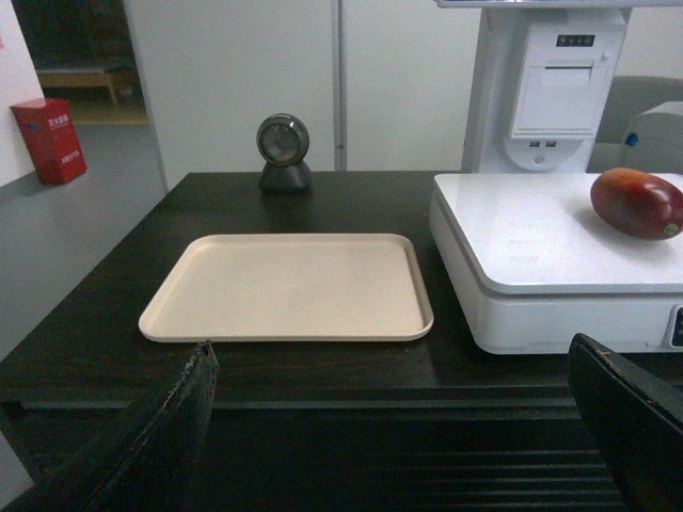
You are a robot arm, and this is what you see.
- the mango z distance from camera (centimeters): 39.9
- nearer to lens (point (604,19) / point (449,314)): point (449,314)
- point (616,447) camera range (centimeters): 8.4
